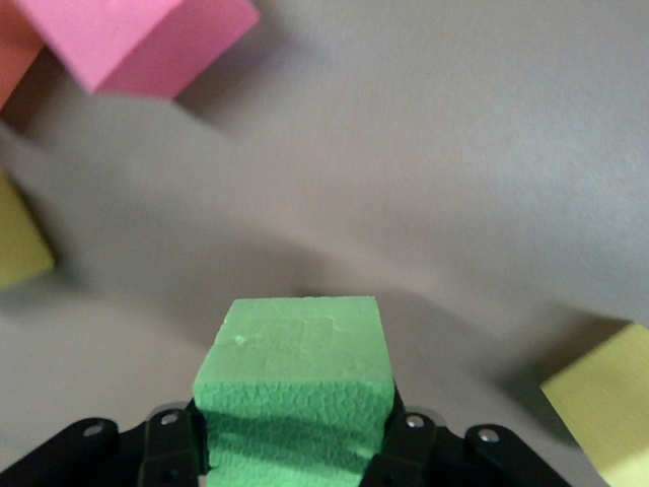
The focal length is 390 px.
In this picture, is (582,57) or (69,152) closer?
(582,57)

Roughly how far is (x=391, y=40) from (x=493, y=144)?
6.7cm

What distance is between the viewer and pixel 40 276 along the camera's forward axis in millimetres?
230

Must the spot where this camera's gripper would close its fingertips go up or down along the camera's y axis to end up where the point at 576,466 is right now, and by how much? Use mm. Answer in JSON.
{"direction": "down", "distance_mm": 69}

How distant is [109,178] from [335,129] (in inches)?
4.84

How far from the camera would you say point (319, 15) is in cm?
17.5

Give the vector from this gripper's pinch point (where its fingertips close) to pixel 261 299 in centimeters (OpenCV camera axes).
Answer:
(-1.7, -4.1, 0.0)

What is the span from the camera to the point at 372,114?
185 mm

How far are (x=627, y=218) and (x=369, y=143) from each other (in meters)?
0.130

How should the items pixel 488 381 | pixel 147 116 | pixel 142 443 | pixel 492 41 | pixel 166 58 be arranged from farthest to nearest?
pixel 488 381, pixel 147 116, pixel 492 41, pixel 166 58, pixel 142 443

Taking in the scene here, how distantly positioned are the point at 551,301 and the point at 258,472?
6.56 inches

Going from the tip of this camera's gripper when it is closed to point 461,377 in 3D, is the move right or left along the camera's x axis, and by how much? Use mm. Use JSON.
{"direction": "right", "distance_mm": 87}

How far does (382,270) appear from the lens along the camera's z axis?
0.208 meters

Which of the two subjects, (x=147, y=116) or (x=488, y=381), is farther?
(x=488, y=381)

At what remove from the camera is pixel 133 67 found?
141mm

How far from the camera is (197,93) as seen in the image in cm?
19.0

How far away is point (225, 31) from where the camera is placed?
0.166 meters

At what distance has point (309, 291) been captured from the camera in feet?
0.708

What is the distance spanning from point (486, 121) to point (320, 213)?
0.090 meters

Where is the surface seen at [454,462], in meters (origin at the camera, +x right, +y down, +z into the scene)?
(0.034, 0.057, 0.103)

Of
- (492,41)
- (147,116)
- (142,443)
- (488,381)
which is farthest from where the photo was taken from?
(488,381)

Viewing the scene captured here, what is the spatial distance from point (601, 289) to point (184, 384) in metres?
0.242

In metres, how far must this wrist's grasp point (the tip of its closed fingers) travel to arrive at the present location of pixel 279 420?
0.047

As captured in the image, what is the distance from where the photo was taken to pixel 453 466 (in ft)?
0.337

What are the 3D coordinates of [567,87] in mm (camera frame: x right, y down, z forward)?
(107, -72, 174)

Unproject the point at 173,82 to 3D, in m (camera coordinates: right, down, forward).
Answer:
(-0.069, -0.074, 0.176)
